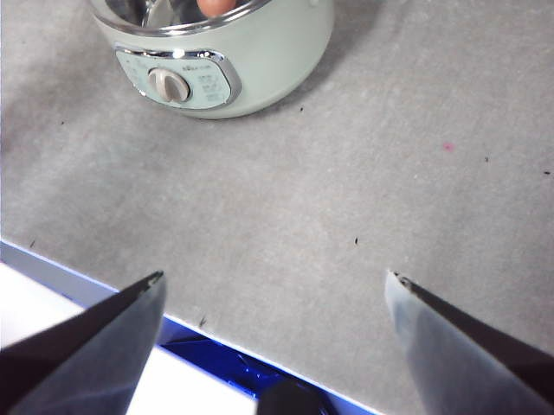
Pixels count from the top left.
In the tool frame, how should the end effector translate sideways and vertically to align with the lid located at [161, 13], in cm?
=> The gripper should go 13.5 cm to the left and 11.5 cm up.
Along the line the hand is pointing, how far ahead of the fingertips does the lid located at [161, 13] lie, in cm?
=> Estimated 36.9 cm.
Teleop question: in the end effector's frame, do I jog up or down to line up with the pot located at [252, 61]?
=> The gripper should go up.
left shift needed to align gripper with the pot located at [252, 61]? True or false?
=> True
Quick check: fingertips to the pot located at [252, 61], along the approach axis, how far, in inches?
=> 10.4 in from the fingertips.
